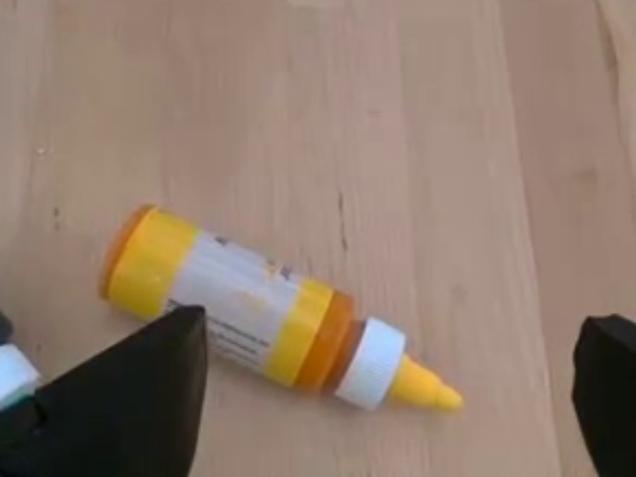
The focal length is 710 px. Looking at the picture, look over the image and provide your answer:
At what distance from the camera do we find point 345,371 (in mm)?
219

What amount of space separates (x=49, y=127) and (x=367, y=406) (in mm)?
152

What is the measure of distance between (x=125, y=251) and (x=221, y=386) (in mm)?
58

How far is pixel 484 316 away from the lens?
0.26m

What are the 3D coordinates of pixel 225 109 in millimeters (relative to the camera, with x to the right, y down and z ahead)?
(-36, -50, 272)

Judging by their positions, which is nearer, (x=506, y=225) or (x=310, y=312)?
(x=310, y=312)

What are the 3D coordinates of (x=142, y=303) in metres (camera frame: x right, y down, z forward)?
(-0.054, 0.020, 0.218)

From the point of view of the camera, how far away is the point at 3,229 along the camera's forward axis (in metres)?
0.24

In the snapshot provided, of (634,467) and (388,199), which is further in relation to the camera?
(388,199)

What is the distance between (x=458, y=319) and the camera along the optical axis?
0.26 metres

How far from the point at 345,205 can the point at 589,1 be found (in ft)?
0.51

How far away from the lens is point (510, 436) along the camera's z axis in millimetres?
248

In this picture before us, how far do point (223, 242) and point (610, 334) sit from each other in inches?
5.87

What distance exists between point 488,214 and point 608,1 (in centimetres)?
12.7

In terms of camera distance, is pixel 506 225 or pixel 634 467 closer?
pixel 634 467

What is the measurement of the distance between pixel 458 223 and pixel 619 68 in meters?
0.11

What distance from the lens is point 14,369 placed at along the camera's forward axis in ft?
0.68

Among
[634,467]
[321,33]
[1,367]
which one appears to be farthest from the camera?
[321,33]

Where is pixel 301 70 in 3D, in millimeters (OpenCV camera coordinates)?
(-6, -67, 282)

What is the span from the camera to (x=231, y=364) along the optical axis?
24.1 centimetres

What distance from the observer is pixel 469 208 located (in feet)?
0.90

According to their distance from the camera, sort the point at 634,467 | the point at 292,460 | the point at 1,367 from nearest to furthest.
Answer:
the point at 634,467 < the point at 1,367 < the point at 292,460

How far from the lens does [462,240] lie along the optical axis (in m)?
0.27
